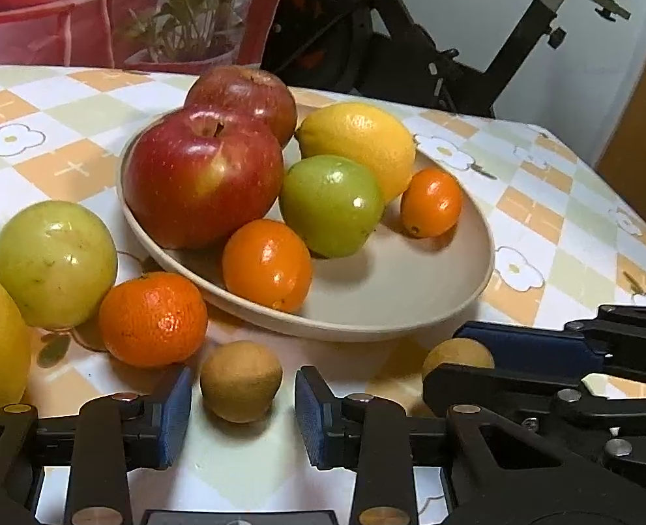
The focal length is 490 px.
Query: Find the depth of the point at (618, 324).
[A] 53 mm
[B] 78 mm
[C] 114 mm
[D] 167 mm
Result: D
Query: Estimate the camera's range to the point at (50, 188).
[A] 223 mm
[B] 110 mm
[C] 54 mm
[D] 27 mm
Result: A
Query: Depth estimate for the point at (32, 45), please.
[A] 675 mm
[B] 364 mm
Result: A
